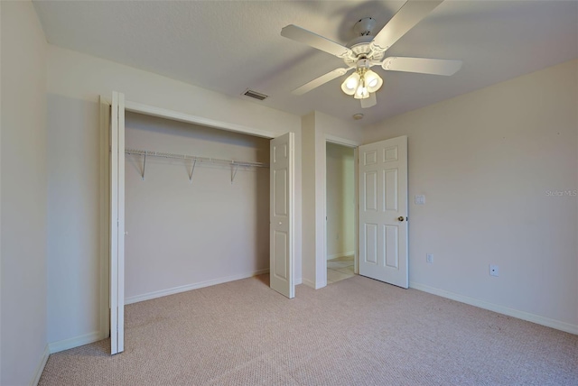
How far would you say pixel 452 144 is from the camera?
3.03m

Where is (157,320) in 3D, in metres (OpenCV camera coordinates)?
(-1.28, 1.24, 2.43)

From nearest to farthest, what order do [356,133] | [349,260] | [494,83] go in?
1. [494,83]
2. [356,133]
3. [349,260]

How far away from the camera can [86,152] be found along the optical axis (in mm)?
2092

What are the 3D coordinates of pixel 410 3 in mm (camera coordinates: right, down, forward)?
(560, -877, 1150)

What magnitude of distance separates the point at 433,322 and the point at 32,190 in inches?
134

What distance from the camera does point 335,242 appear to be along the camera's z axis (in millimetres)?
5109

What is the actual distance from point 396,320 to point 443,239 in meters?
1.27

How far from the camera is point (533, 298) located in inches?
95.5

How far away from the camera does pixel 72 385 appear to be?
1.60 m

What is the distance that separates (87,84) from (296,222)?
263 cm

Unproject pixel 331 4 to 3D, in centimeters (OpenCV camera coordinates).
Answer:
(27, -119, 157)

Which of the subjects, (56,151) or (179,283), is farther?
(179,283)

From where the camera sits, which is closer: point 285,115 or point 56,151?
point 56,151

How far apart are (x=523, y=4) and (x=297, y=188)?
264cm

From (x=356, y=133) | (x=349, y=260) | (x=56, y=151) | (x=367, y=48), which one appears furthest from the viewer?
(x=349, y=260)

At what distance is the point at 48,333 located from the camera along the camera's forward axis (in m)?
1.94

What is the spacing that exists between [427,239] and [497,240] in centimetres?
72

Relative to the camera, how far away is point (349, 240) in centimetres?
534

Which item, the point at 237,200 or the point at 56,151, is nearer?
the point at 56,151

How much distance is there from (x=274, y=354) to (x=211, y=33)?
8.14 ft

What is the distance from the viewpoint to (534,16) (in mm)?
1675

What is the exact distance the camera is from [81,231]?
2066 mm
